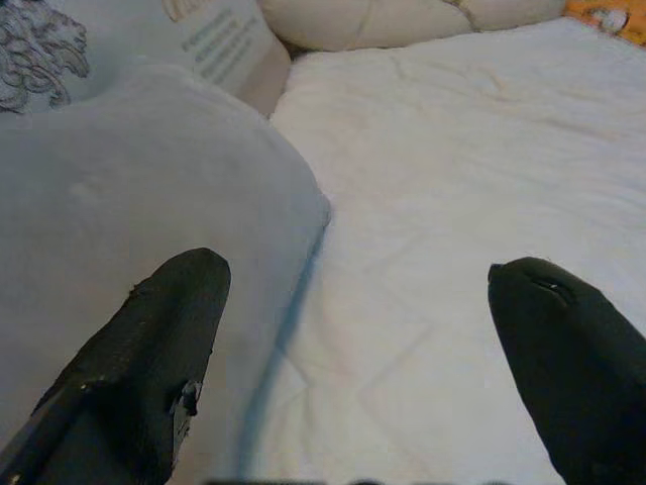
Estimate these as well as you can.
<question>Please report the distance between the lens and the point at (604, 211). Report lengths in centimetres.</question>
<answer>44.8 centimetres</answer>
<question>What's the depth to the point at (550, 45)? Report lengths in centimetres.</question>
<answer>88.9 centimetres</answer>
<question>Depth of the point at (380, 151) from the viewer? Report lengths in centimetres.</question>
<answer>60.9 centimetres</answer>
<question>From the point at (550, 45), how far is the point at (17, 66)? Report lengths in centimetres.</question>
<answer>97.4 centimetres</answer>
